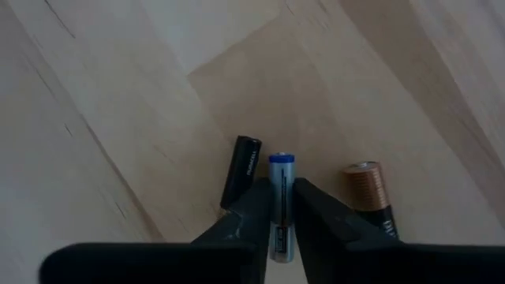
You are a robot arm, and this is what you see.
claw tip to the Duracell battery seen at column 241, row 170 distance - 2.5 centimeters.
